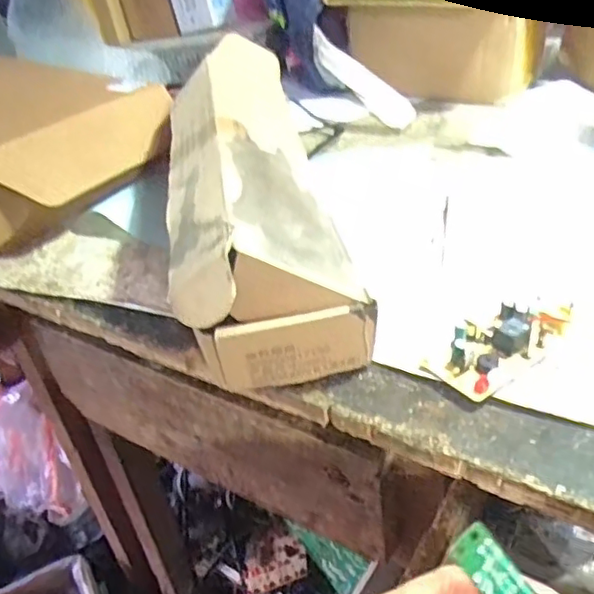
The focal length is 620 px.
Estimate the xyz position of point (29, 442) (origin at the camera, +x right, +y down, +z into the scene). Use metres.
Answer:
(-0.504, 0.274, 1.174)

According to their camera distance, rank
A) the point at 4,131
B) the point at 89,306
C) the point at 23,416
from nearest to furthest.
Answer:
the point at 89,306, the point at 4,131, the point at 23,416

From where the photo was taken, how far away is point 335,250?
426 mm

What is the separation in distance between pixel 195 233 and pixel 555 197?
1.139 feet

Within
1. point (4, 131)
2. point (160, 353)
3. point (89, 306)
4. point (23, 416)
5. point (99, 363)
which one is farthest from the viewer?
point (23, 416)

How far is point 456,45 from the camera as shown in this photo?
0.707 meters

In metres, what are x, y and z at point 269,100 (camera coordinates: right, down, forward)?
(-0.029, -0.205, 0.649)

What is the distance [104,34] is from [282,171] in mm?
636

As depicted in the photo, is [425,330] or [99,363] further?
[99,363]

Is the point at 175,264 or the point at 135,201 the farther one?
the point at 135,201

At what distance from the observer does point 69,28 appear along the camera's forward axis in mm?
966

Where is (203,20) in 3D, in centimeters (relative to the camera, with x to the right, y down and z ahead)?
(-13.3, -39.5, 88.8)

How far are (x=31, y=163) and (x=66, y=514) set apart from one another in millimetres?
786

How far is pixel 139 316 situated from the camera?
493mm

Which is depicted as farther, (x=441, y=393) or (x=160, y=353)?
(x=160, y=353)

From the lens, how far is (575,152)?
2.011ft

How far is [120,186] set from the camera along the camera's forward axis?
0.648 metres

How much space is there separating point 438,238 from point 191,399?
250 mm

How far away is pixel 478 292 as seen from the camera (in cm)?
43.6

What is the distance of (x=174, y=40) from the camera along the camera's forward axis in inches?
41.70

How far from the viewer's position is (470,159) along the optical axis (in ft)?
2.090

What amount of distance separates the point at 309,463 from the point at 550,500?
20.7cm

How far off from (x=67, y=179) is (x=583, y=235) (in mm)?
473
